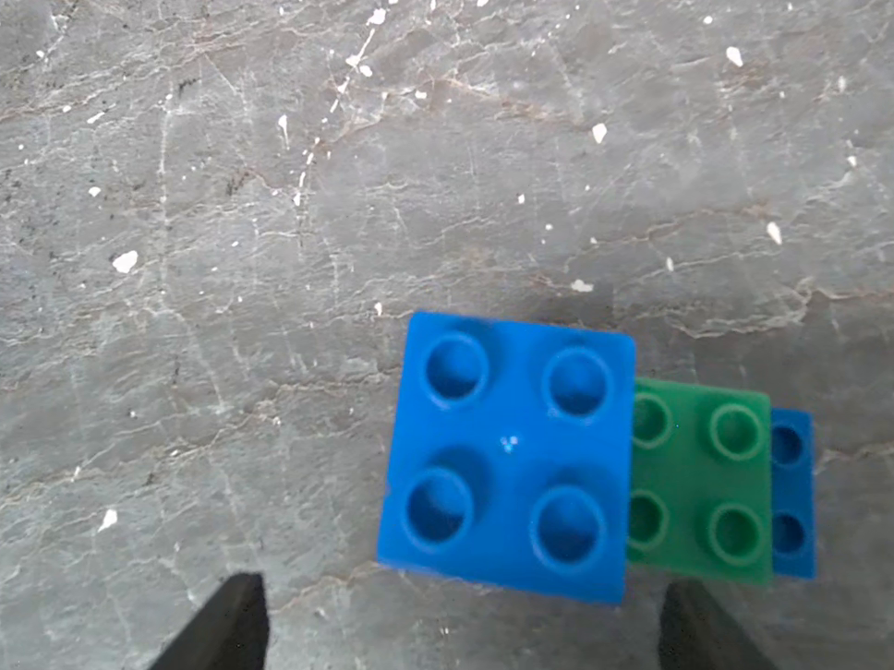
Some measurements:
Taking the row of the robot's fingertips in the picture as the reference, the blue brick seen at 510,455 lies above it.
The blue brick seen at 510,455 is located 31 mm from the end effector's fingertips.
